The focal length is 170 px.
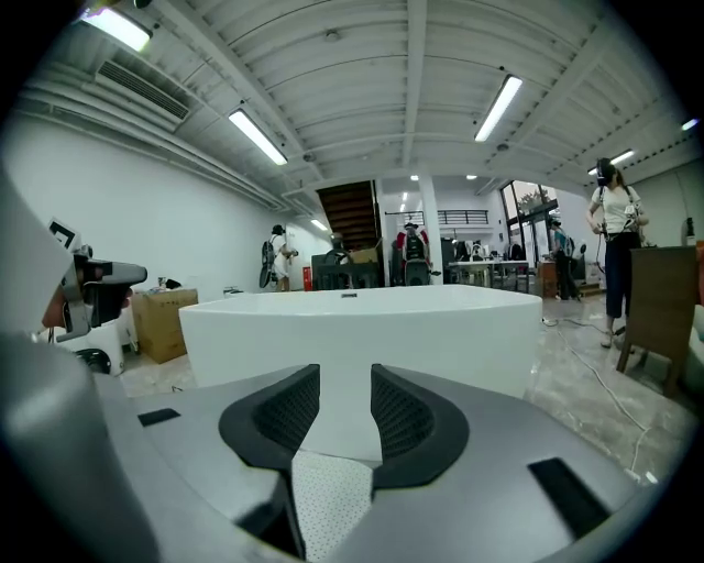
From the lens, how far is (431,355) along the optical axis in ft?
1.20

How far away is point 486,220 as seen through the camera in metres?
4.85

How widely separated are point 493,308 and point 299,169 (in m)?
3.71

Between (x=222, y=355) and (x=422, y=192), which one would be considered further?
(x=422, y=192)

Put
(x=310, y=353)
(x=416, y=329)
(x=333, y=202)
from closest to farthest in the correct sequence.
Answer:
(x=416, y=329), (x=310, y=353), (x=333, y=202)

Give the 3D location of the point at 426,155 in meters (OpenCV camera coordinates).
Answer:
(1.450, -2.450, 2.554)

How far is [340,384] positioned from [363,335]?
0.528ft

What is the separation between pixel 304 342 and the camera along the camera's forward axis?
423 millimetres

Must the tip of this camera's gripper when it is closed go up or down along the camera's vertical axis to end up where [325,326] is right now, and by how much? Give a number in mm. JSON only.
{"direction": "down", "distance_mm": 51}

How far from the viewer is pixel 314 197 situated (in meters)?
3.67

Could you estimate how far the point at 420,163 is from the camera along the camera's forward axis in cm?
270.7

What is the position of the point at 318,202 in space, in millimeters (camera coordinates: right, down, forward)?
(-800, -2069, 3961)

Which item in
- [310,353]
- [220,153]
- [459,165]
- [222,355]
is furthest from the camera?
[459,165]

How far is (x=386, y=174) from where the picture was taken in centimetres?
288.4

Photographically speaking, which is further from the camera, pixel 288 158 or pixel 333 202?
pixel 333 202

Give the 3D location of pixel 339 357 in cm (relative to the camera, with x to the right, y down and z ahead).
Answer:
(-2.7, 18.9, 40.8)

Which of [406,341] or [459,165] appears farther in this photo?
[459,165]

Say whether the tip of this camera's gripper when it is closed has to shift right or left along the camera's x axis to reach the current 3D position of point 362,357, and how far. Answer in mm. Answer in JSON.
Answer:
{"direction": "right", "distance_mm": 38}

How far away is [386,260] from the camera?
3.11 meters

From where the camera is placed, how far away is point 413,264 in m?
2.08

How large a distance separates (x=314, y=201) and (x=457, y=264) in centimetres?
370.7

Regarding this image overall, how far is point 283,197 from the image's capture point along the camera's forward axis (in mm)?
3381

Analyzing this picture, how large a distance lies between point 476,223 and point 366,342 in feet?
22.59

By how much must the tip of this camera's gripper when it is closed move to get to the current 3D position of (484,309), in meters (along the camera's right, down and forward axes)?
(0.330, 0.008, 0.229)

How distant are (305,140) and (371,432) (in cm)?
330.0

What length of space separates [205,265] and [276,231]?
4.535 ft

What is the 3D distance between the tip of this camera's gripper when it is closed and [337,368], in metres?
0.35
